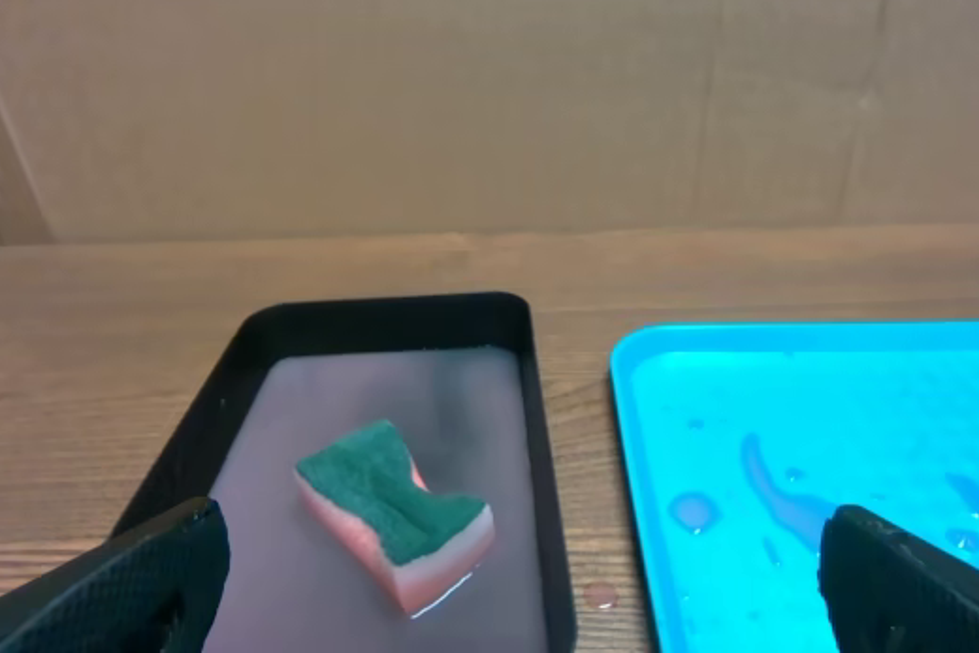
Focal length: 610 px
Estimate the gripper-frame move that brings the fingertips to the sponge.
4.6 centimeters to the left, 12.7 centimeters down and 12.3 centimeters forward to get there.

Relative to the hand, does the tray at (940,424) fall on the left or right?
From what I can see, right.

How much more must the gripper move forward for its fingers to be level with the tray at (940,424)?
21.4 centimeters ahead.

